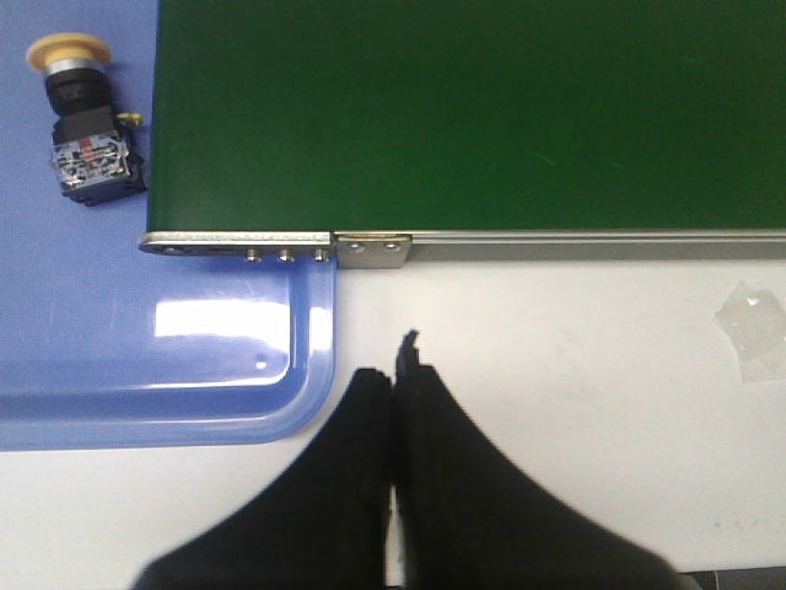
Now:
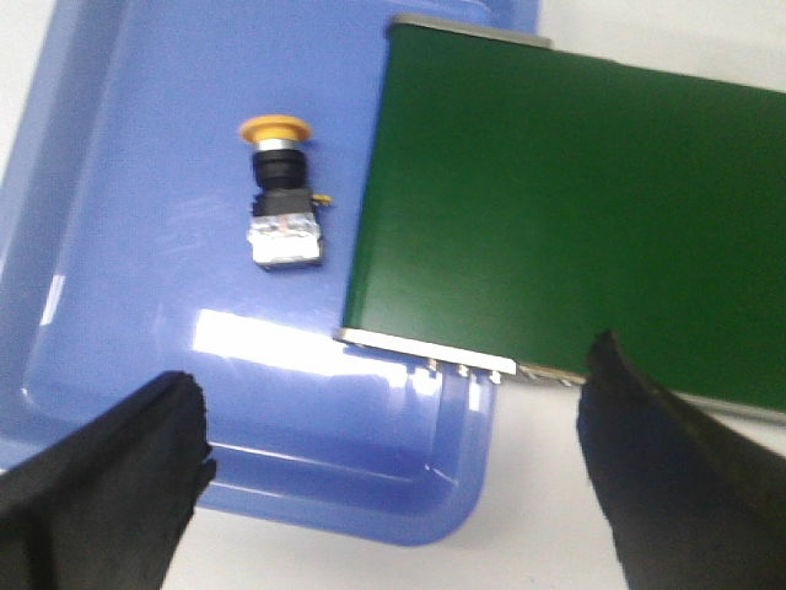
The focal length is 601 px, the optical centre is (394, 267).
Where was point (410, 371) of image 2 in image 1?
[253, 282]
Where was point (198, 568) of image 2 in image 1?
[62, 513]
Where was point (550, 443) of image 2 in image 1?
[407, 324]
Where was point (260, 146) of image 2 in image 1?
[51, 70]
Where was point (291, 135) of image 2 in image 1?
[84, 54]
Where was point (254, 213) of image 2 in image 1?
[55, 142]
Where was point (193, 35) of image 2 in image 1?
out of view
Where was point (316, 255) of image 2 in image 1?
[126, 173]
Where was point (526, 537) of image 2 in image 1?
hidden
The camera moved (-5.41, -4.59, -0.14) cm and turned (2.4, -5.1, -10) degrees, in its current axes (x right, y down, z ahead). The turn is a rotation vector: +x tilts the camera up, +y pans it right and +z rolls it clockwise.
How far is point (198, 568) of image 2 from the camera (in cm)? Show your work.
In image 1: (62, 513)
Lens distortion: small
With the camera's turn undone = (62, 513) rotated by (-2.4, 5.1, 10) degrees = (86, 475)
Parallax in x = 86 - 198 = -112 px
Pixels from centre = 86 - 394 = -308 px
Depth = (focal length * move right - pixels from centre * move ahead) / parallax = (601 * (-5.41) - (-308) * (-0.14)) / (-112) = (-3251.41 - 43.12) / (-112) = -3294.53 / (-112) = 29.4 cm
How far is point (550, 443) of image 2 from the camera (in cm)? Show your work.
In image 1: (407, 324)
Lens distortion: small
With the camera's turn undone = (407, 324) rotated by (-2.4, 5.1, 10) degrees = (448, 356)
Parallax in x = 448 - 550 = -102 px
Pixels from centre = 448 - 394 = 54 px
Depth = (focal length * move right - pixels from centre * move ahead) / parallax = (601 * (-5.41) - 54 * (-0.14)) / (-102) = (-3251.41 - (-7.56)) / (-102) = -3243.85 / (-102) = 31.8 cm
